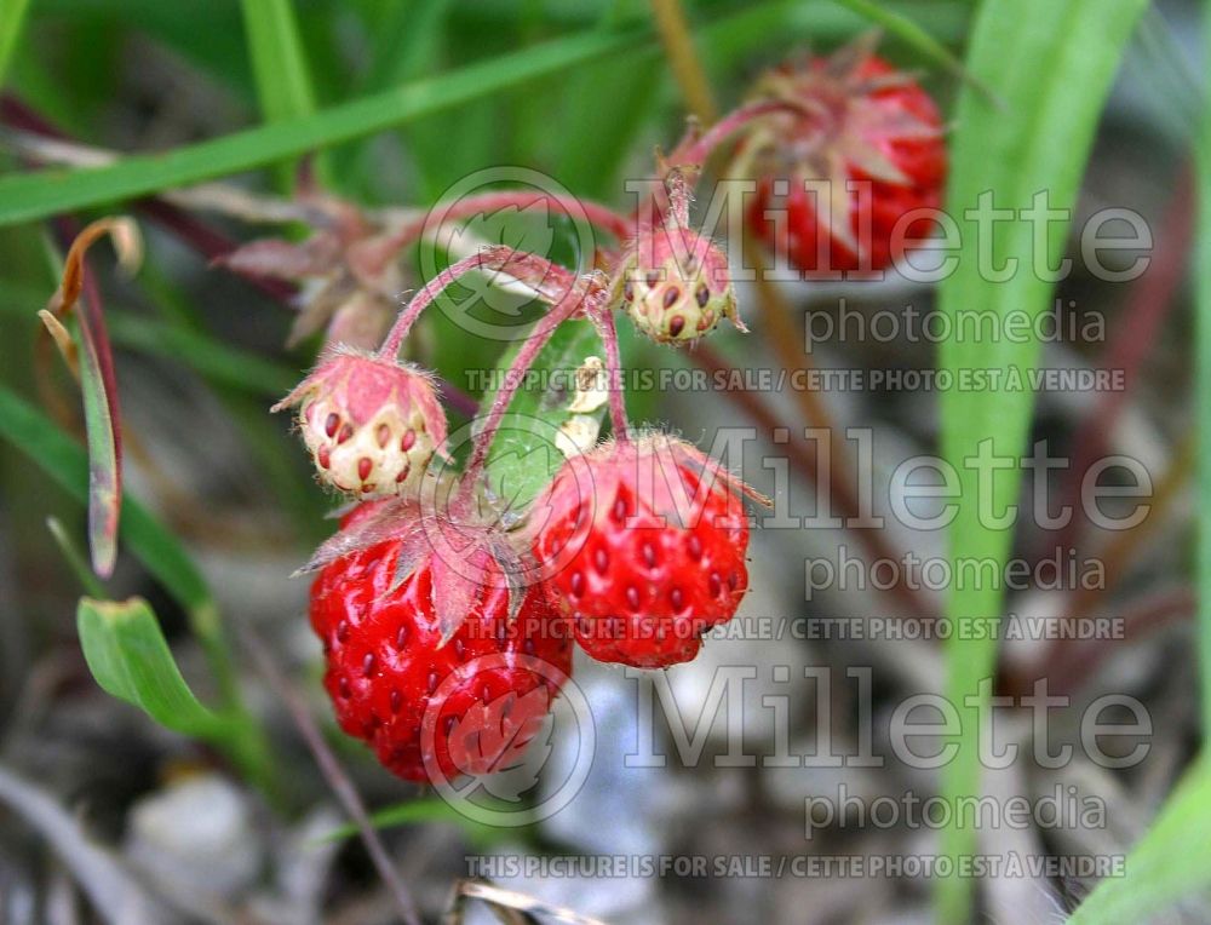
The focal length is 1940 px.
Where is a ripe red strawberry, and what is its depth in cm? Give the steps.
Pixel: (425, 667)
Edge pixels: (323, 570), (534, 733)
Apparent size = √((534 − 323)² + (733 − 570)²) = 267 px
Actual size ≈ 1.4 cm
Distance = focal length × actual size / apparent size = 1940 × 1.4 / 267 = 10.2 cm
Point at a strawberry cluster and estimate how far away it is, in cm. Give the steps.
Pixel: (610, 503)
Edge pixels: (350, 733), (877, 61)
Apparent size = √((877 − 350)² + (733 − 61)²) = 854 px
Actual size ≈ 4.5 cm
Distance = focal length × actual size / apparent size = 1940 × 4.5 / 854 = 10.2 cm
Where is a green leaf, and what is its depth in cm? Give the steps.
Pixel: (539, 414)
Edge pixels: (508, 501), (578, 320)
Apparent size = √((578 − 508)² + (501 − 320)²) = 194 px
Actual size ≈ 1.1 cm
Distance = focal length × actual size / apparent size = 1940 × 1.1 / 194 = 11.0 cm
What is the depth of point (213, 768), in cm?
14.7
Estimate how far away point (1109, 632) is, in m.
0.151
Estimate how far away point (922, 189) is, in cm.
12.9
